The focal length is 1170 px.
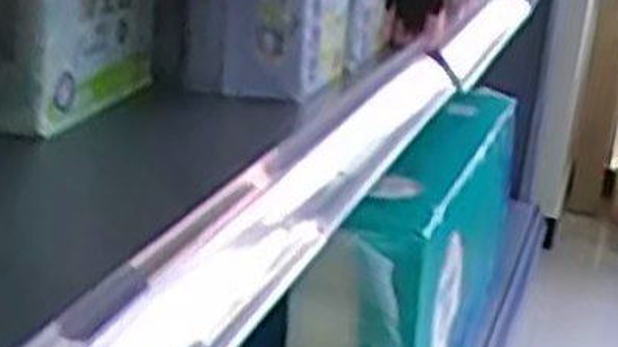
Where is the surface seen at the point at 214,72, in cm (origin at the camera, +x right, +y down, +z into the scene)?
(-6.3, -6.8, 79.2)

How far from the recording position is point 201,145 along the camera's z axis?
81.1 cm

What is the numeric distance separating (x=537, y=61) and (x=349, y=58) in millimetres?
1123

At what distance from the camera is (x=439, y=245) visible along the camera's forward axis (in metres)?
1.248

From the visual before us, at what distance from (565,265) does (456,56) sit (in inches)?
41.23

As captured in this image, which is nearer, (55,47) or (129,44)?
(55,47)

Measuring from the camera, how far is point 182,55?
31.40 inches

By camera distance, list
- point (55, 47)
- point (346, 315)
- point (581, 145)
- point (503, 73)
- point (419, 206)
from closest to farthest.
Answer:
point (55, 47)
point (346, 315)
point (419, 206)
point (503, 73)
point (581, 145)

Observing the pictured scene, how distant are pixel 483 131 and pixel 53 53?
1083 millimetres

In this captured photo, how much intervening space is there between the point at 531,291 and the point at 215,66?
5.808ft

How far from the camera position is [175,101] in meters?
0.810

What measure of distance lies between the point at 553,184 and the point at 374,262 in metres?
1.504

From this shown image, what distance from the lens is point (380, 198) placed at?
126.7 cm

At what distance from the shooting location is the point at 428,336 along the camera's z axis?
1251 mm

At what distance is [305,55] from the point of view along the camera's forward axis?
78.9 cm

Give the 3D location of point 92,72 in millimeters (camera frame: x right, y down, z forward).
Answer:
(-127, -60, 704)

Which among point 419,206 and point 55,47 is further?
point 419,206

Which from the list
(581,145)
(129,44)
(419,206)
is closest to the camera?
(129,44)

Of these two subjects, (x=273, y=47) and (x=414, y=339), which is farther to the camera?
(x=414, y=339)

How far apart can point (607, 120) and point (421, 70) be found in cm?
189.4

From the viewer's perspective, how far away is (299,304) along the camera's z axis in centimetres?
113.8

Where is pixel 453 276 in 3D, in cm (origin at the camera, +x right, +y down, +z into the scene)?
(16.9, 12.0, 135.8)

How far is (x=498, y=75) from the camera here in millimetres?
1887
